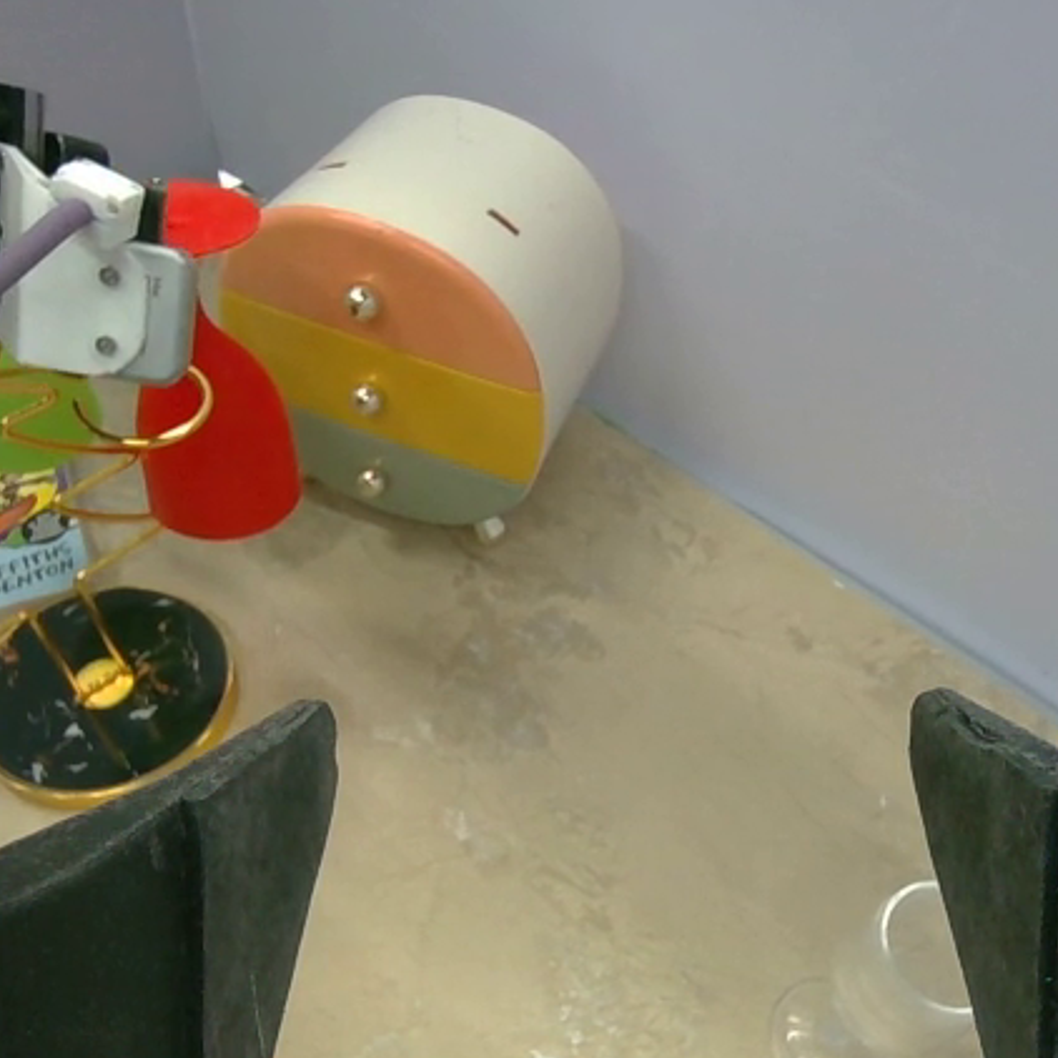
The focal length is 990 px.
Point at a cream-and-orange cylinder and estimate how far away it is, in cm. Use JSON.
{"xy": [422, 294], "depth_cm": 57.1}
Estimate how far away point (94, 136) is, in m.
0.874
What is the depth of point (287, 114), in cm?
88.7
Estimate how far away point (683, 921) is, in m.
0.604
